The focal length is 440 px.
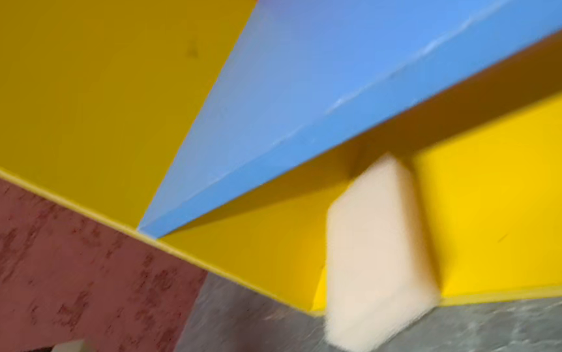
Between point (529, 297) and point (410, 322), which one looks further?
point (410, 322)

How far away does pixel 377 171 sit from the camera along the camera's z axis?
29.9cm

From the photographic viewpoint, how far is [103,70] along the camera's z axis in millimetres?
320

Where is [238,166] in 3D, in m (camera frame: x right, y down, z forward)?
(-0.015, -0.003, 0.192)

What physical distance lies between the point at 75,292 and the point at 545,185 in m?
0.578

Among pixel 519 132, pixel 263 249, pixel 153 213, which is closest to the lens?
pixel 519 132

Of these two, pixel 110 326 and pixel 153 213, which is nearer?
pixel 153 213

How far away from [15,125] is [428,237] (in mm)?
240

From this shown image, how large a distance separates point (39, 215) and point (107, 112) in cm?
36.3

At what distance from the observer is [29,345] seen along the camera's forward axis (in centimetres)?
59.2

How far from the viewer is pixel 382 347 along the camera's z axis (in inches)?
10.70

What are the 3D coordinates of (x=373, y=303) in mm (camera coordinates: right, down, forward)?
(52, 67, 240)

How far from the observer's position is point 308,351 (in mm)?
340

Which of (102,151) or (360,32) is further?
(102,151)

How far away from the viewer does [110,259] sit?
0.650 meters

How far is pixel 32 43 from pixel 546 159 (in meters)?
0.298

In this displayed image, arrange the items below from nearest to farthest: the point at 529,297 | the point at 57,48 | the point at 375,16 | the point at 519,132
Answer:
1. the point at 375,16
2. the point at 529,297
3. the point at 519,132
4. the point at 57,48

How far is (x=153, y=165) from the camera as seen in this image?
12.67 inches

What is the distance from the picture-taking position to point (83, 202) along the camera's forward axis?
30.0 cm

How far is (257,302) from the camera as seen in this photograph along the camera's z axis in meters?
0.457

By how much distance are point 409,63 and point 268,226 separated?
253mm

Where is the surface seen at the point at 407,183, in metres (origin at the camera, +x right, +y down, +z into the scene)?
(0.083, 0.005, 0.278)

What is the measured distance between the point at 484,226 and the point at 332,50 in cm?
13.4
